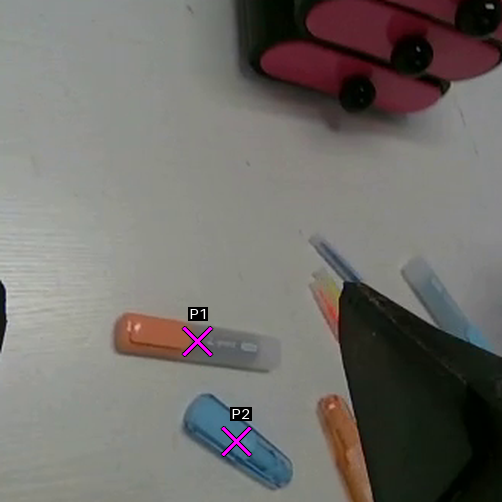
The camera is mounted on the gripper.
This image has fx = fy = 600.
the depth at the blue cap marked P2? 38.2cm
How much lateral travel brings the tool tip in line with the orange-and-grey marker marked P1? 1.0cm right
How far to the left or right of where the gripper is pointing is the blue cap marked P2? 3.4cm right
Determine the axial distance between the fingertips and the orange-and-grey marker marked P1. 10.8cm
